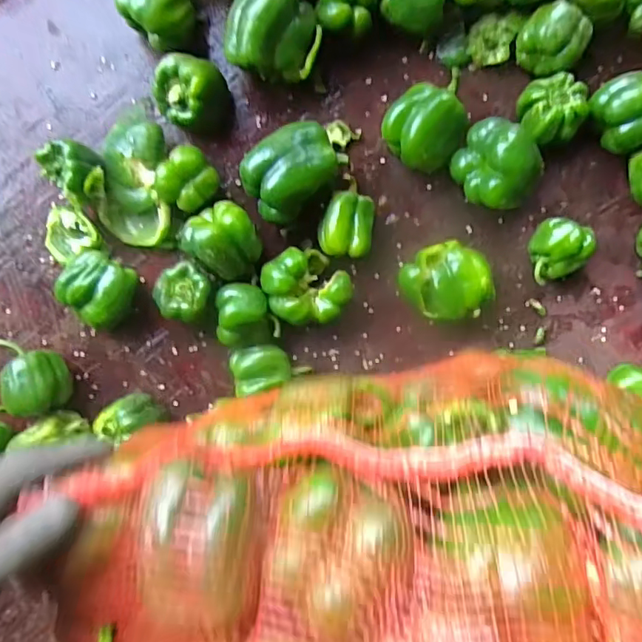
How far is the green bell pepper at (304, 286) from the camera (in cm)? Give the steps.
Edges: (260, 286), (353, 286)
Physical size ~ 10.5 cm
Size in pixels = 353 - 260 = 93 px
Focal length ~ 550 px
Distance from the camera = focal length * physical size / size in pixels = 550 * 10.5 / 93 = 62.1 cm
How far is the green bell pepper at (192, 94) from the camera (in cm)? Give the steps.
Edges: (192, 55), (192, 133)
Physical size ~ 8.7 cm
Size in pixels = 133 - 55 = 78 px
Distance from the camera = focal length * physical size / size in pixels = 550 * 8.7 / 78 = 61.3 cm
